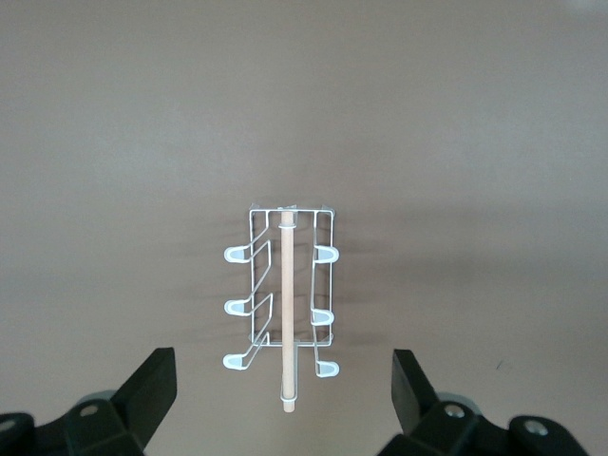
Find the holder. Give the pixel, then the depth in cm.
(256, 285), 58 cm
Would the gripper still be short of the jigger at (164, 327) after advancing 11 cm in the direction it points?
I can't find the jigger in this picture.
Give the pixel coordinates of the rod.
(287, 313)
